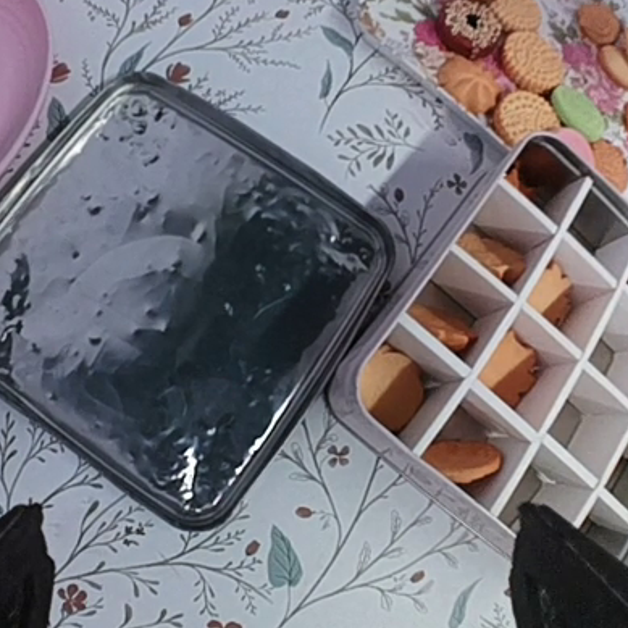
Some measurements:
Looking through the camera, which side of the metal lid does the green cookie sit on, left or right? Answer: right
Answer false or true: the green cookie is to the left of the metal lid. Answer: false
If paint floods the photo upward from the bottom, does the green cookie stay clear of it longer than the metal lid? Answer: yes
